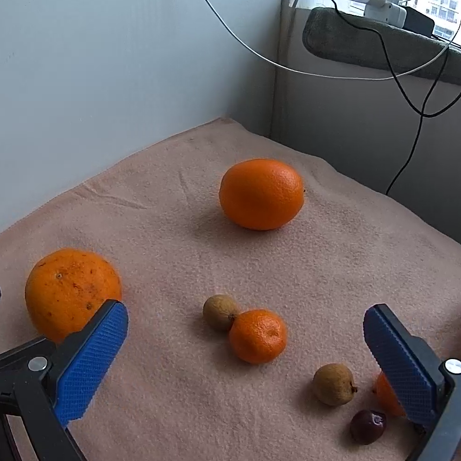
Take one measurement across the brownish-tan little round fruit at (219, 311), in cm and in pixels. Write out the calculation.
Actual size ≈ 2.6 cm
Endpoints: (210, 327), (229, 295)
Apparent size = √((229 − 210)² + (327 − 295)²) = 37 px
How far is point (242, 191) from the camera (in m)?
0.237
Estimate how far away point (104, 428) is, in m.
0.129
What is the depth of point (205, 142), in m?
0.366
